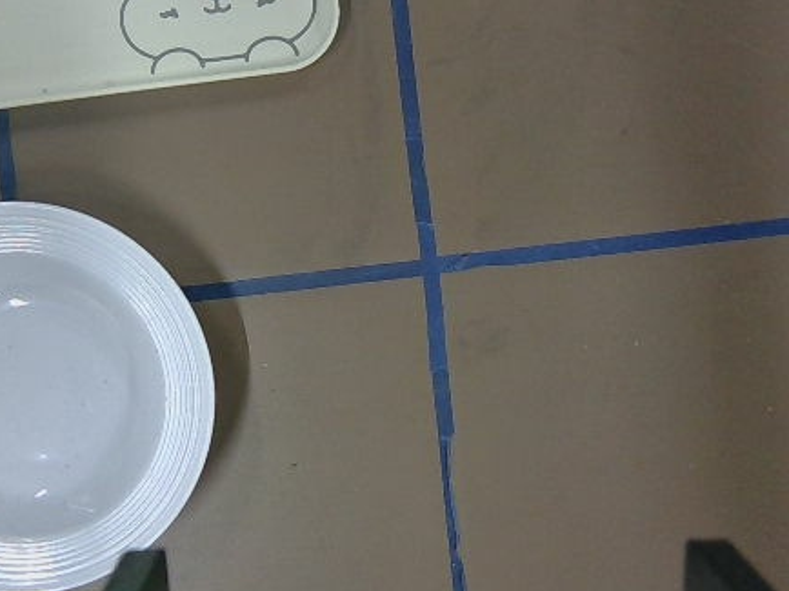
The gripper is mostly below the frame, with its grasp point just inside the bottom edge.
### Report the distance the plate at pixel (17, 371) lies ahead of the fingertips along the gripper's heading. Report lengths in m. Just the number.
0.337

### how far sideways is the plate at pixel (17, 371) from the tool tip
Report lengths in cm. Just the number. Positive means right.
-21.5

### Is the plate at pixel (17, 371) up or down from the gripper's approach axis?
down

